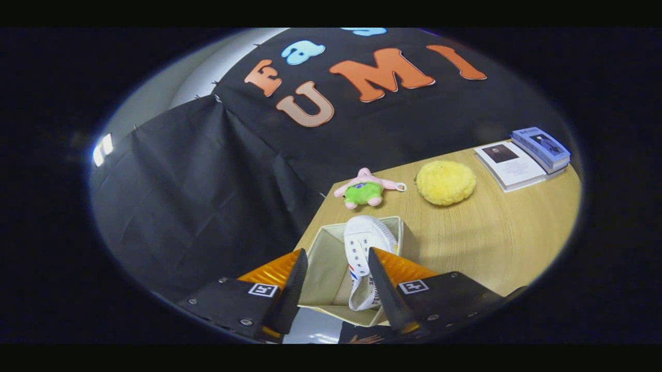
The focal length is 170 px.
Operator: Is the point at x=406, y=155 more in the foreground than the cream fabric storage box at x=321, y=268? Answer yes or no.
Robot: No.
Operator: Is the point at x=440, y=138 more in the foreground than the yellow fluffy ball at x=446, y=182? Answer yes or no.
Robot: No.
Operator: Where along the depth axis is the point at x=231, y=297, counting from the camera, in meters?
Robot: Roughly 0.061 m.
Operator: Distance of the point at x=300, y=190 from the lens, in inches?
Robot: Roughly 44.1 in.
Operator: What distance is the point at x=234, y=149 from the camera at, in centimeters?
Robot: Roughly 83.7 cm.
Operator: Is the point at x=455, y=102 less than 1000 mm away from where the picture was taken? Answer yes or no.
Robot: Yes.
